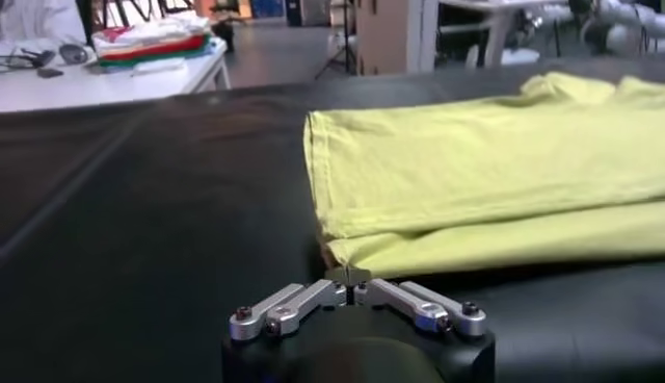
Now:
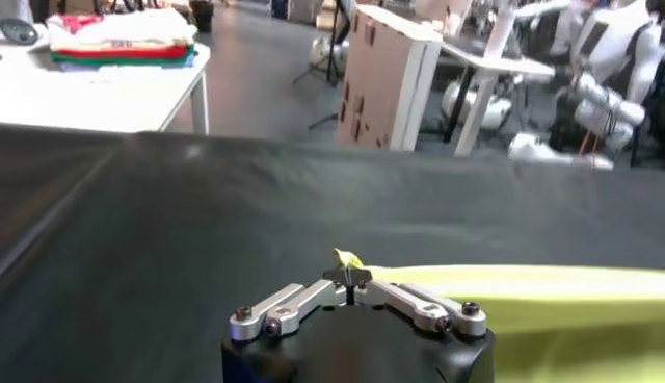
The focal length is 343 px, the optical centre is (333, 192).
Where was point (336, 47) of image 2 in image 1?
[350, 38]
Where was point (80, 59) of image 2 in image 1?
[120, 61]
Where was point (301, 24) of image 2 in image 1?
[316, 26]
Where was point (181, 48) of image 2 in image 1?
[199, 37]
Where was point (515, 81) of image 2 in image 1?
[535, 24]
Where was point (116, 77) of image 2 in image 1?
[149, 70]
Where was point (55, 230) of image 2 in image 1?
[115, 155]
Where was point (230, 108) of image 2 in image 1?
hidden
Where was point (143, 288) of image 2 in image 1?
[181, 175]
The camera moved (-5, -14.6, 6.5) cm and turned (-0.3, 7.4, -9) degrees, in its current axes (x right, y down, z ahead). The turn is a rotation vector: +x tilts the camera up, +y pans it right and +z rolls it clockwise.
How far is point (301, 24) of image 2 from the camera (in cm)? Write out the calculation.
In image 1: (316, 26)
Lens distortion: small
Corrected for the turn = (316, 26) rotated by (0.3, -7.4, 9) degrees = (298, 18)
Disparity in y = 18 - 24 = -6 px, too small to triangulate
Depth by eye: about 568.1 cm
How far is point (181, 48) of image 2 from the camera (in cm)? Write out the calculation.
In image 1: (199, 37)
Lens distortion: small
Corrected for the turn = (199, 37) rotated by (0.3, -7.4, 9) degrees = (173, 2)
Disparity in y = 2 - 48 = -46 px
Pixels from centre = 2 - 192 = -190 px
Depth = (focal length * move down - pixels from centre * move ahead) / disparity = (343 * (-14.6) - (-190) * 6.5) / (-46) = (-5007.8 - (-1235)) / (-46) = -3772.8 / (-46) = 82.0 cm
